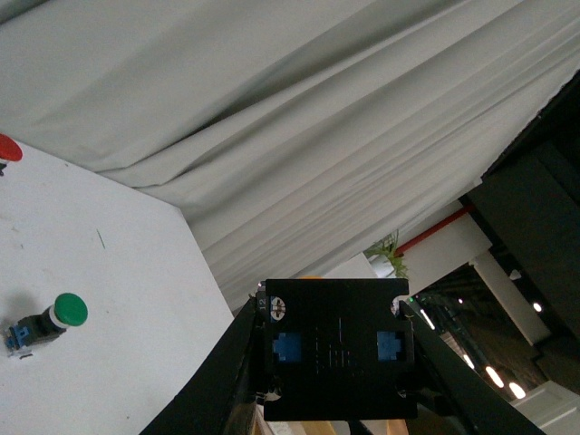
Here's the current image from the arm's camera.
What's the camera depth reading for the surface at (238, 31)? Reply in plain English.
I'd estimate 54.1 cm.
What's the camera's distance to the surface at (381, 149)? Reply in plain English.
It's roughly 113.7 cm from the lens.
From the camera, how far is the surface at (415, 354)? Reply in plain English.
Maybe 7.9 cm.
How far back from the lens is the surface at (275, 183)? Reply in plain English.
Roughly 101.5 cm from the viewpoint.
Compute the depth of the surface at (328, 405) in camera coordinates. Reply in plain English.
Roughly 7.5 cm from the viewpoint.
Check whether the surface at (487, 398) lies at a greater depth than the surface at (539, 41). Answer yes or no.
No
